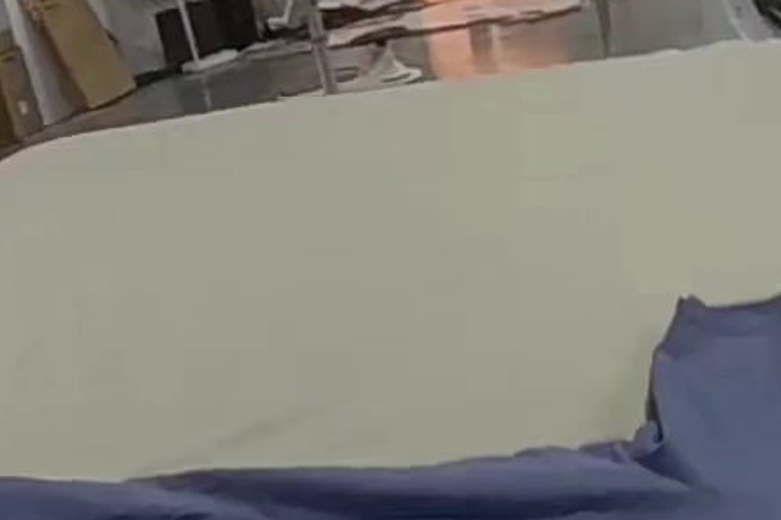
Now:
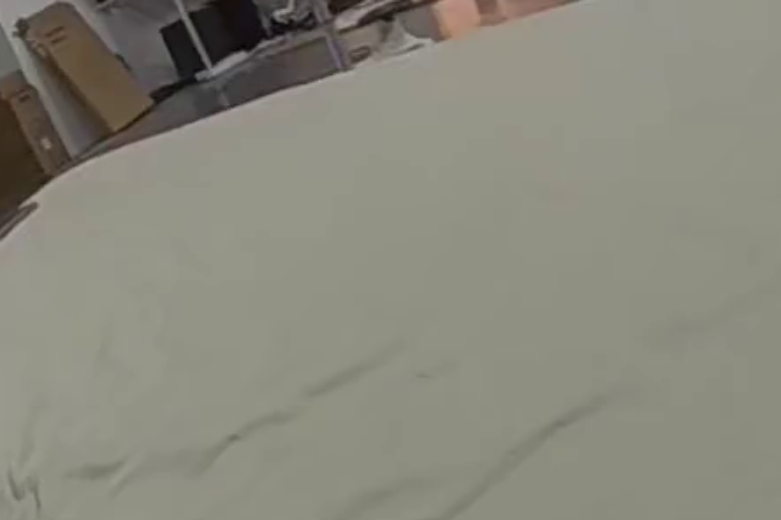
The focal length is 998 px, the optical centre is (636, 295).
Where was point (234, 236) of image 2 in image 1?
[186, 249]
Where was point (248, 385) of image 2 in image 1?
[172, 414]
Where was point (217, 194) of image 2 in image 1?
[177, 200]
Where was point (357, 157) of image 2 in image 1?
[324, 188]
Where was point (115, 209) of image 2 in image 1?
[72, 196]
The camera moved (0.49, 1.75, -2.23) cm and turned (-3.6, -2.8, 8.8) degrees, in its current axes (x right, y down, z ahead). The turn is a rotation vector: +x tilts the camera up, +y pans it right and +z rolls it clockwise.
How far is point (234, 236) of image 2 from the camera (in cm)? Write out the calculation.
Same point in image 1: (186, 249)
Lens distortion: too large to triangulate
Estimated depth ≈ 81.3 cm
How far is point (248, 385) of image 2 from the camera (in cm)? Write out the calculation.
Same point in image 1: (172, 414)
Lens distortion: too large to triangulate
Estimated depth ≈ 56.0 cm
